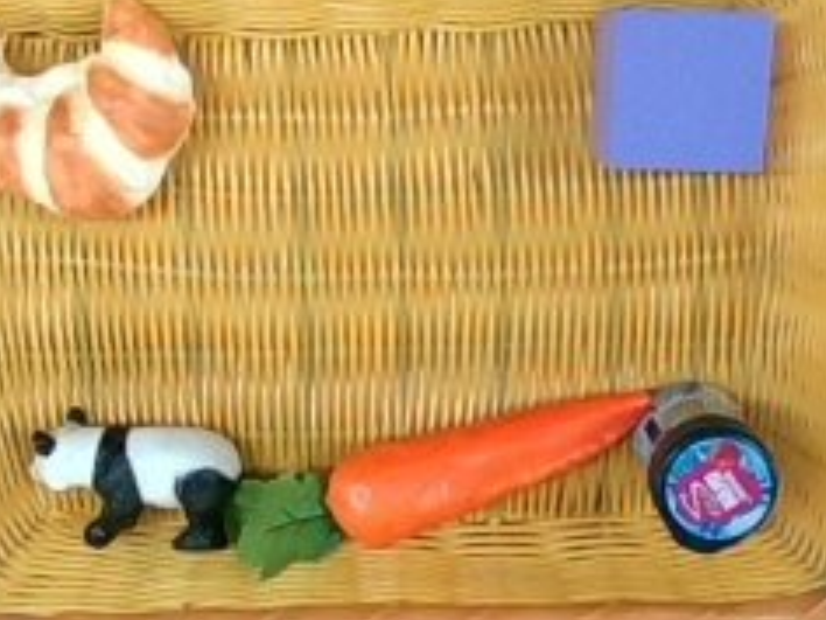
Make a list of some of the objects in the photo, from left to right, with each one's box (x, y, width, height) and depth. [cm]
1. panda figurine: [32, 410, 210, 140]; 57.2 cm
2. orange carrot: [326, 389, 328, 157]; 57.1 cm
3. blue block: [592, 7, 182, 165]; 51.4 cm

